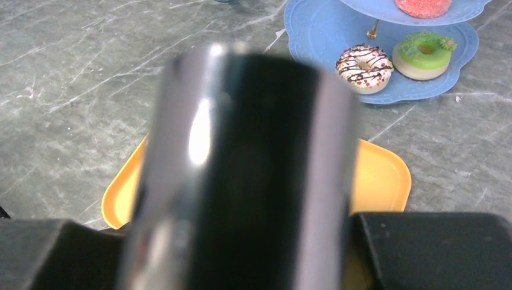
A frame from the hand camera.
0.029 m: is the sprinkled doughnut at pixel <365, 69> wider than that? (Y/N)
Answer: Y.
